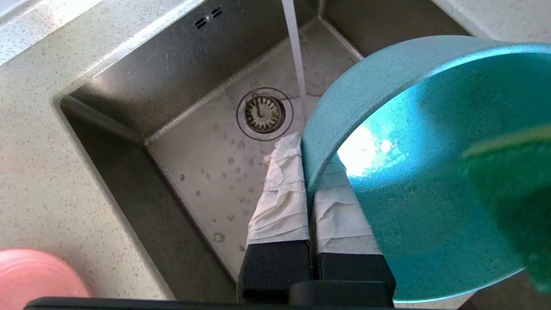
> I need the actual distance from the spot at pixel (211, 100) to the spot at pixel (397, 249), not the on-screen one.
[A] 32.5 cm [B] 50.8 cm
[B] 50.8 cm
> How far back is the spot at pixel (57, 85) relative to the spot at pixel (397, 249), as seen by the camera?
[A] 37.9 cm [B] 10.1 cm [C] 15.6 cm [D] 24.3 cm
[D] 24.3 cm
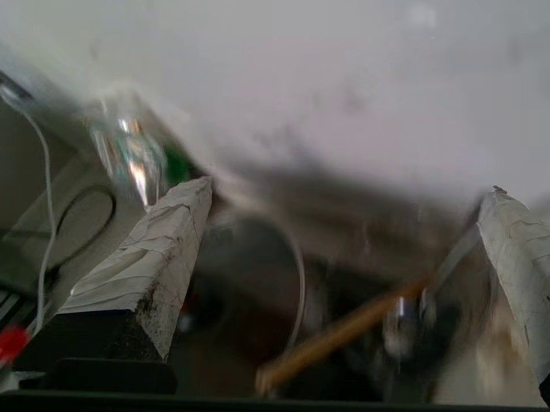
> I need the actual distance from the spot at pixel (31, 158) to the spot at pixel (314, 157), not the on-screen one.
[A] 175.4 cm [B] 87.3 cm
[B] 87.3 cm
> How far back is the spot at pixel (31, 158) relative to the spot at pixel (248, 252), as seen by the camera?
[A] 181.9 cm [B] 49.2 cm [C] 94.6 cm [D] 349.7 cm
[B] 49.2 cm
